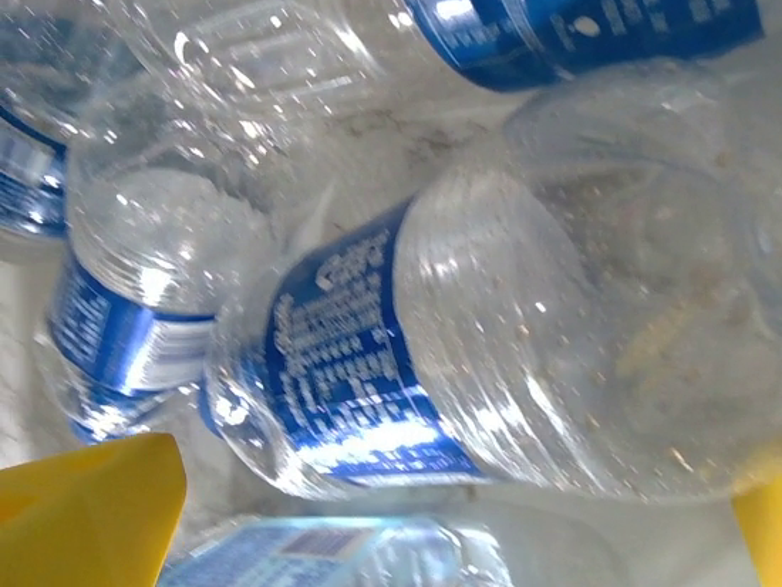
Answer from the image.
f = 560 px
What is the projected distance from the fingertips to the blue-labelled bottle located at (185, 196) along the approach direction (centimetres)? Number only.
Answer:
6.2
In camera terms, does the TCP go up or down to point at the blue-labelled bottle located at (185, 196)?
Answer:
up
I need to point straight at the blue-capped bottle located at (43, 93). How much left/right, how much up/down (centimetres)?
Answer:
11.1 to the left; 4.8 up
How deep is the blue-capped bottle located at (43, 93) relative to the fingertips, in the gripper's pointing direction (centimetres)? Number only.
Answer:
8.1
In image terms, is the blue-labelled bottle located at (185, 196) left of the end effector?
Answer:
Yes.
